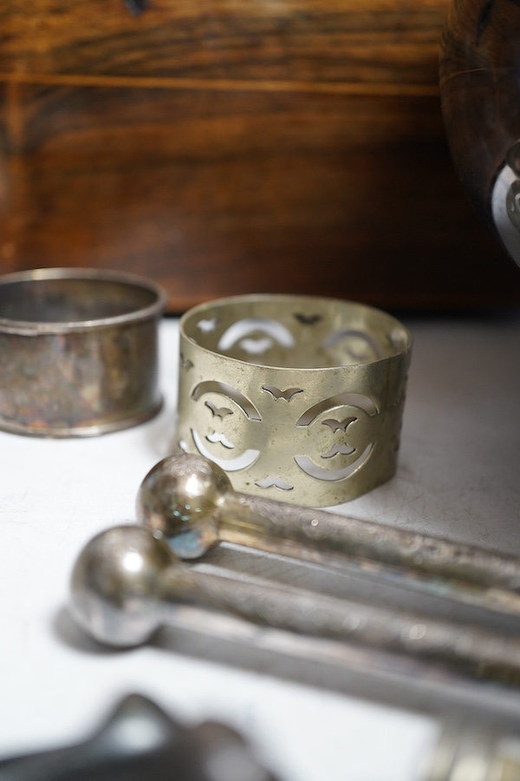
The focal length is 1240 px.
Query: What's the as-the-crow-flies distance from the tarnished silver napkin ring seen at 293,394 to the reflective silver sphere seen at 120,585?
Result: ~0.058 m
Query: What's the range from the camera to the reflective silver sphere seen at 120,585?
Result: ~0.192 m
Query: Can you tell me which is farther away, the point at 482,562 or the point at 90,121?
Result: the point at 90,121
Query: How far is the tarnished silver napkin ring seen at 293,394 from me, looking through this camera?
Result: ~0.233 m
